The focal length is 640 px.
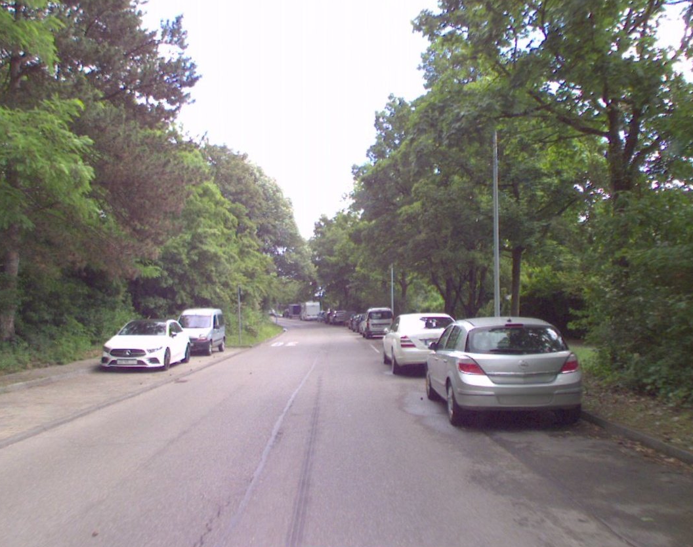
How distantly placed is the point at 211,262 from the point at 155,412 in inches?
855

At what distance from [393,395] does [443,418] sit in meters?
2.49

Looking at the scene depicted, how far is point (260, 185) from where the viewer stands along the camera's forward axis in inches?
2604

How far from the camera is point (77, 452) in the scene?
6831 mm

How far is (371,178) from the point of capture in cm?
2874

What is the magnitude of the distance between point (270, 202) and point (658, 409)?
193 feet

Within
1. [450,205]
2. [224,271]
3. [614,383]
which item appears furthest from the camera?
[224,271]

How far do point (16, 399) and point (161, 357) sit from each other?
6.06 metres

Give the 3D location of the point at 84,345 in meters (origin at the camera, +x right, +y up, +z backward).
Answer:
(-9.26, -2.50, -21.46)

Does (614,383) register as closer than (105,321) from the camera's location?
Yes

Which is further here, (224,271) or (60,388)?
(224,271)

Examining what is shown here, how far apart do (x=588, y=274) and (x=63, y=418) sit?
344 inches

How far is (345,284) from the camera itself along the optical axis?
7246 cm

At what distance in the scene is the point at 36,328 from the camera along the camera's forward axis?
19.5 m

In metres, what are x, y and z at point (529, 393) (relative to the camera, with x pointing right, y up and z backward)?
(2.31, -1.54, -8.34)

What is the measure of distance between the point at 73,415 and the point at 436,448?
5.69 m

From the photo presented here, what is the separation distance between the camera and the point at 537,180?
18.3 metres

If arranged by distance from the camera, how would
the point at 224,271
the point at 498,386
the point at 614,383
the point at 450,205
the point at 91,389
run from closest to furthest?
1. the point at 498,386
2. the point at 614,383
3. the point at 91,389
4. the point at 450,205
5. the point at 224,271

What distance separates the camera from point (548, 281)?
32959 millimetres

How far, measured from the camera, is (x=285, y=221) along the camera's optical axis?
2581 inches

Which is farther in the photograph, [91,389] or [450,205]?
[450,205]

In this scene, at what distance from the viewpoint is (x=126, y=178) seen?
16.6m

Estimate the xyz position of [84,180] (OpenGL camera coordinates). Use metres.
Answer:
(-5.50, 1.90, -12.93)
